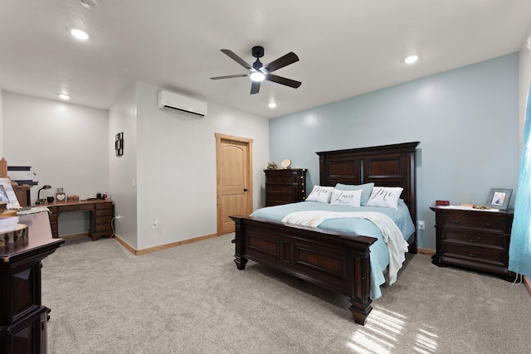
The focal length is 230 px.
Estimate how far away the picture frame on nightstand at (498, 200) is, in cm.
286.9
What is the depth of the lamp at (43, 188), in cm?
431.6
